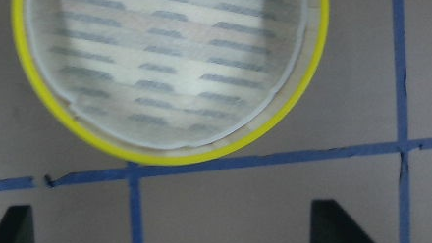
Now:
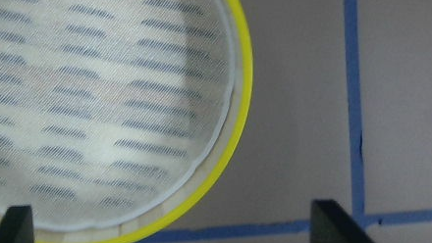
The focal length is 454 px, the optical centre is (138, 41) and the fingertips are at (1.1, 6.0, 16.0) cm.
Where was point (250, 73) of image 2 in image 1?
[326, 10]
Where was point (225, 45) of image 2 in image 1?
out of view
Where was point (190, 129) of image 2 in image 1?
[266, 64]
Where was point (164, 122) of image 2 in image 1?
[243, 59]
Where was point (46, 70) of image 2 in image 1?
[143, 13]
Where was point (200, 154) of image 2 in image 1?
[276, 84]
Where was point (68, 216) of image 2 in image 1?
[164, 138]
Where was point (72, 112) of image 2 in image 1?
[164, 50]
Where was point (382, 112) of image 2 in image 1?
[423, 51]
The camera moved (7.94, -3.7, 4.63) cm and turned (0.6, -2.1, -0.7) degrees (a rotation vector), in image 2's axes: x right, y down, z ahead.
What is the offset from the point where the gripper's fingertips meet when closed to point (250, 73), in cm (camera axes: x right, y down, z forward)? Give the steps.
In image 1: (326, 10)
Lens distortion: small
Corrected for the turn = (326, 10) rotated by (-0.6, 2.1, 0.7) degrees = (346, 17)
Disparity in x = 346 - 250 = 96 px
Pixels from centre = 346 - 138 = 208 px
Depth = (focal length * move right - pixels from centre * move ahead) / disparity = (454 * 7.94 - 208 * 4.63) / 96 = (3604.76 - 963.04) / 96 = 2641.72 / 96 = 27.5 cm
Right of the camera = (x - centre x) * depth / focal length = (250 - 138) * 27.5 / 454 = 6.8 cm
Down from the camera = (y - centre y) * depth / focal length = (73 - 41) * 27.5 / 454 = 1.9 cm
From the fingertips = (right, down, depth) - fingertips = (6.8, 1.9, 27.5) - (1.1, 6.0, 16.0) = (5.7, -4.1, 11.5) cm
Would closing now pinch that exact spot? no
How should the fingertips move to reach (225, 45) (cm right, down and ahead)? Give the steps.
In image 1: out of view, so can't triangulate
Depth by eye: about 30.5 cm
Right of the camera = (x - centre x) * depth / focal length = (225 - 138) * 30.5 / 454 = 5.8 cm
Down from the camera = (y - centre y) * depth / focal length = (45 - 41) * 30.5 / 454 = 0.3 cm
From the fingertips = (right, down, depth) - fingertips = (5.8, 0.3, 30.5) - (1.1, 6.0, 16.0) = (4.7, -5.7, 14.5) cm
Would closing now pinch that exact spot? no
